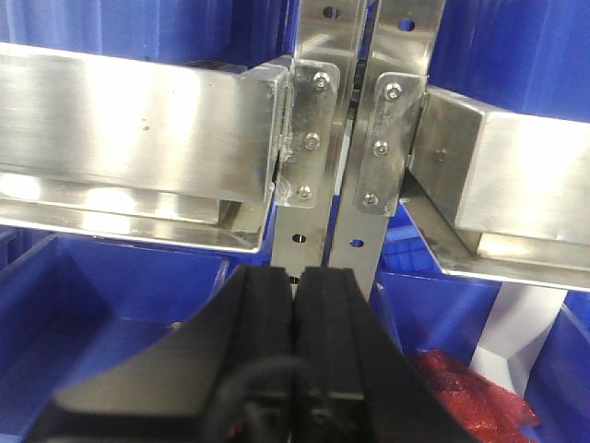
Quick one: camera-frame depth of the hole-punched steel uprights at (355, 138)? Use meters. Roughly 0.386 meters
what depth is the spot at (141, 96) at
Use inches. Roughly 8.9 inches
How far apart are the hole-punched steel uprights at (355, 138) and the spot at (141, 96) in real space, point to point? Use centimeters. Roughly 20.7 centimeters
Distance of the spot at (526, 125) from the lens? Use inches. Roughly 9.4 inches
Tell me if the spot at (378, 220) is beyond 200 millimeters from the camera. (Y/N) Y
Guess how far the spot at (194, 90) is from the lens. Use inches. Roughly 8.9 inches
